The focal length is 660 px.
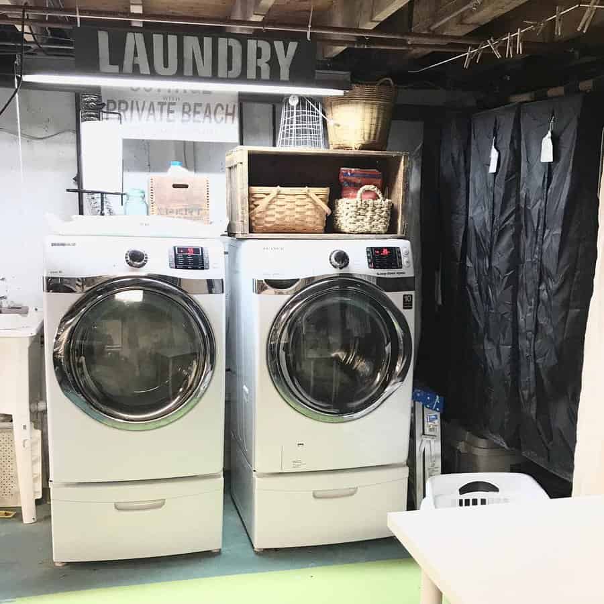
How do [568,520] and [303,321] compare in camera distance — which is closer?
[568,520]

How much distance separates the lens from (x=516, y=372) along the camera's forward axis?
3047mm

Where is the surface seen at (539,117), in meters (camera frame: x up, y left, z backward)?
(0.78, -1.00, -2.79)

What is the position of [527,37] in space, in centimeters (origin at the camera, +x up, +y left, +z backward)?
(125, -107, -315)

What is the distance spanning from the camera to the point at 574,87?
2797 mm

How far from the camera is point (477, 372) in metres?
3.31

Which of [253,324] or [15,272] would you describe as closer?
[253,324]

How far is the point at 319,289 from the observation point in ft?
9.79

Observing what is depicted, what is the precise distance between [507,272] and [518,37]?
1020 millimetres

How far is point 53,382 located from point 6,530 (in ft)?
3.31

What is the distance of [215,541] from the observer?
3.05 metres

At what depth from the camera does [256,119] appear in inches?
151

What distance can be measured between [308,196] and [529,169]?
1000 mm

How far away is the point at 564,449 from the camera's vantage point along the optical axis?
2.74 metres

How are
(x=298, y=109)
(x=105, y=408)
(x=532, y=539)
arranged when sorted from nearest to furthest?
(x=532, y=539), (x=105, y=408), (x=298, y=109)

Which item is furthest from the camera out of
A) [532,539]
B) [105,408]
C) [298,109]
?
[298,109]

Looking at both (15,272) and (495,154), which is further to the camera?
(15,272)

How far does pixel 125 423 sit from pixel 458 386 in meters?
1.71

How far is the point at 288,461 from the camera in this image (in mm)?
3033

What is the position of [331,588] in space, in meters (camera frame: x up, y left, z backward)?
(-1.22, -0.12, -2.83)

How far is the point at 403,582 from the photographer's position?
288 centimetres

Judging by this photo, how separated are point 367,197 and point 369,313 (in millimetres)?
612

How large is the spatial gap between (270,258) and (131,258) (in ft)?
1.98
